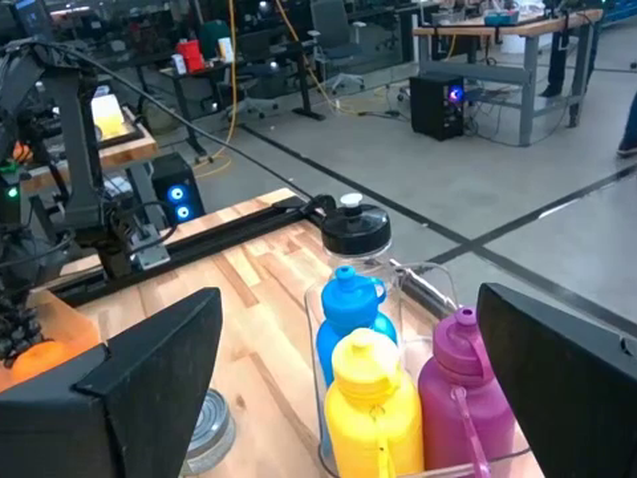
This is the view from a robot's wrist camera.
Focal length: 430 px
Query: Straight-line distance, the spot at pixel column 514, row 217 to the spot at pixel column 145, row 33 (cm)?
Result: 319
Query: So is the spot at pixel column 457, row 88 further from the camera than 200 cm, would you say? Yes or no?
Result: yes
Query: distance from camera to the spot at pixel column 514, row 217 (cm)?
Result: 249
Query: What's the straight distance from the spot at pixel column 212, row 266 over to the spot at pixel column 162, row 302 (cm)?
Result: 11
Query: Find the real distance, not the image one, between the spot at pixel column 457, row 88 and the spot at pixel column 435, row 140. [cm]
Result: 50
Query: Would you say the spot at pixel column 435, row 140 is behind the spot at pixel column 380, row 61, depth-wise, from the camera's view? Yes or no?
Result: no
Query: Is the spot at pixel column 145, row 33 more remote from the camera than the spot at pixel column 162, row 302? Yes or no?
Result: yes
